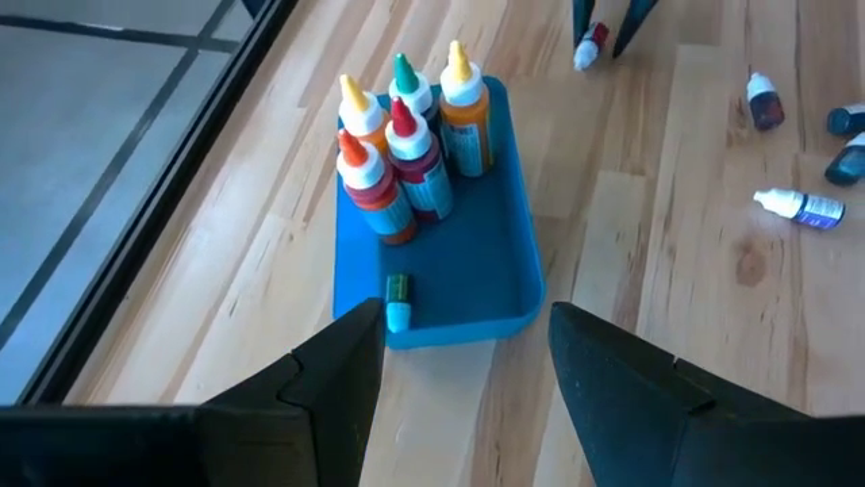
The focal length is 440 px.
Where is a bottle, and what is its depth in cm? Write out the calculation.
Position in the image: (464, 88)
Edge pixels: (442, 110), (488, 107)
Apparent span = √((488 - 442)² + (110 - 107)²) = 46 px
Actual span ≈ 3.1 cm
Distance from the camera = focal length × actual span / apparent span = 440 × 3.1 / 46 = 29.7 cm
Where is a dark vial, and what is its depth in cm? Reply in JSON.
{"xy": [845, 171], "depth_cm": 29.6}
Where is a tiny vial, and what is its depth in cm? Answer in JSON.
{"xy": [764, 100], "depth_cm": 32.7}
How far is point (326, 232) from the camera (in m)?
0.368
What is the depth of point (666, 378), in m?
0.068
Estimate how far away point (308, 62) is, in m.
0.456
